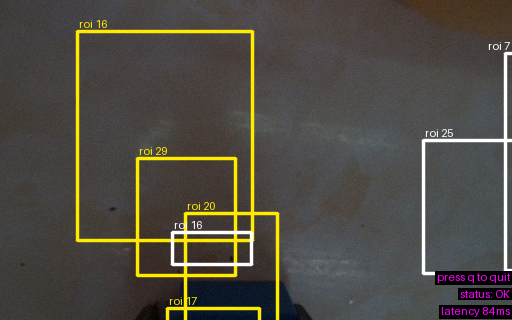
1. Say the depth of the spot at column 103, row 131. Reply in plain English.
I'd say 7.6 cm.
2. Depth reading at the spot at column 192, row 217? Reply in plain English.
8.8 cm, roughly.
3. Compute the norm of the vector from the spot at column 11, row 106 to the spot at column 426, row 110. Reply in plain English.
Roughly 13.3 cm in a straight line.
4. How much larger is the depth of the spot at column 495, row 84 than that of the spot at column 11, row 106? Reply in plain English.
The spot at column 495, row 84 is 3.0 cm farther back.
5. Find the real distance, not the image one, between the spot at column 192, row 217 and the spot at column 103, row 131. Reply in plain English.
I'd say 3.9 cm.
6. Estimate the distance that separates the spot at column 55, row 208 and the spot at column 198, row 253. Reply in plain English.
About 4.9 cm.
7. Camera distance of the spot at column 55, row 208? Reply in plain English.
It's about 7.8 cm away.
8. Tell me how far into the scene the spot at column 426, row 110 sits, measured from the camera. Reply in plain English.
Its depth is about 9.7 cm.
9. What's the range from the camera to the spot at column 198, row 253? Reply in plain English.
Its depth is about 9.1 cm.
